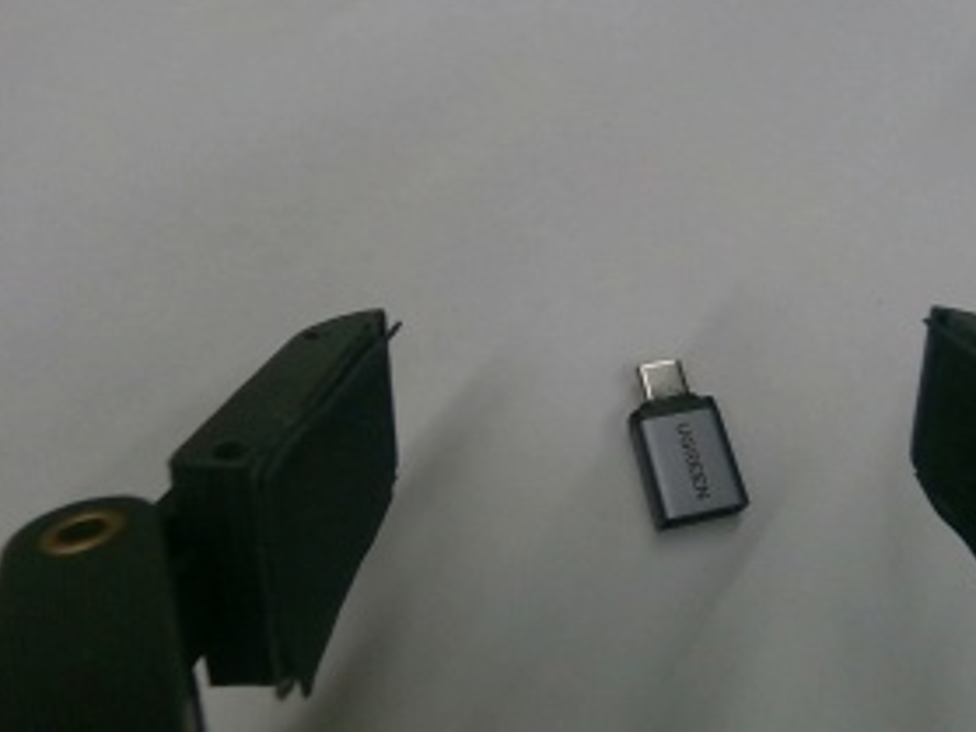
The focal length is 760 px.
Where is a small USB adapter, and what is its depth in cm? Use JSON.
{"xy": [683, 446], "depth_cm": 11.9}
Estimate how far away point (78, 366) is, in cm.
12.2
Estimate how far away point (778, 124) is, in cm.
16.4
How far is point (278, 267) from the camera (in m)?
0.134
